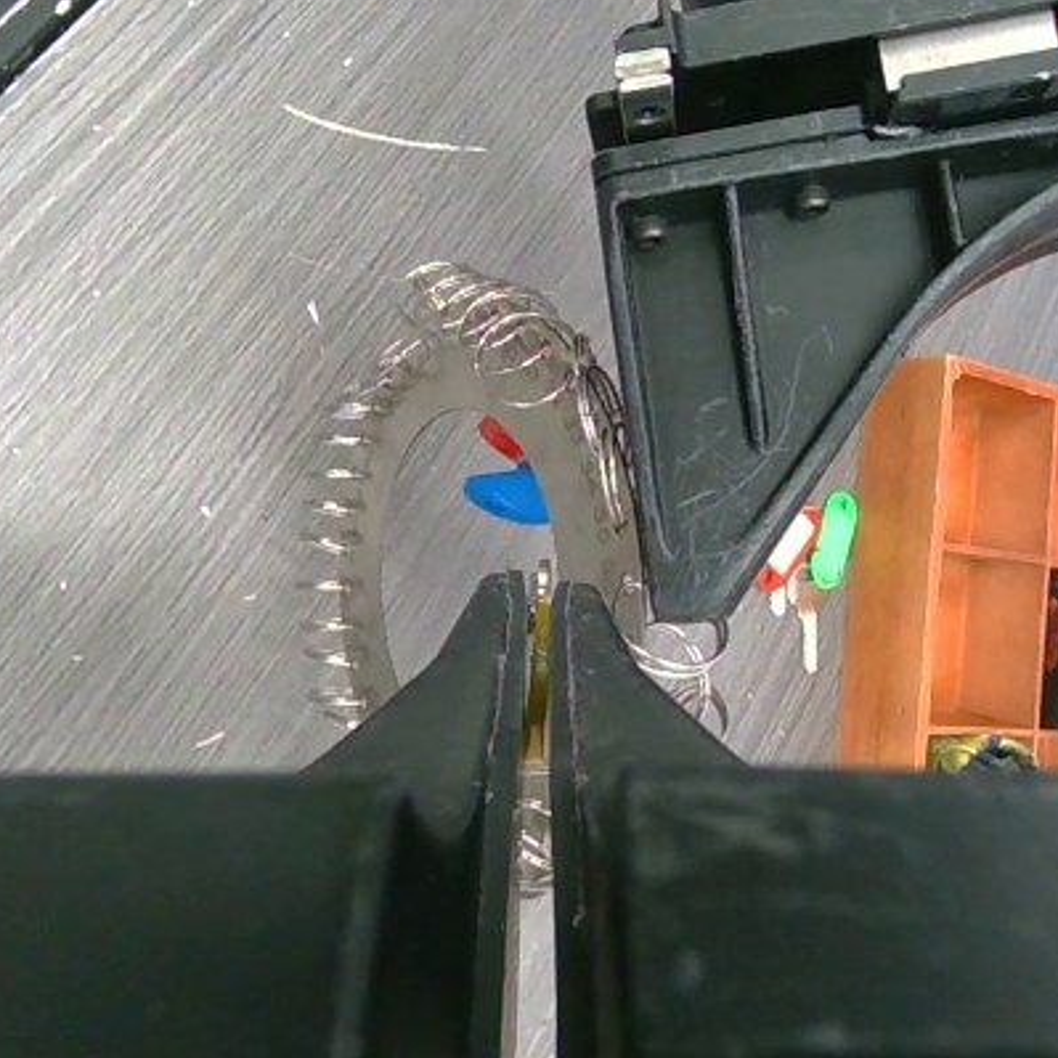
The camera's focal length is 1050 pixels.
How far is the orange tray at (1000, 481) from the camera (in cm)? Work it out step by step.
True span ≈ 17.7 cm
Opposite edges: (1024, 741), (1047, 384)
Span in pixels = √((1047 − 1024)² + (741 − 384)²) = 358 px
Distance from the camera = focal length × true span ÷ span in pixels = 1050 × 17.7 ÷ 358 = 51.9 cm
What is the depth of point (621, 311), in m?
0.19
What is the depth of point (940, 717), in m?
0.52
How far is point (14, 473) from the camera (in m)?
0.32
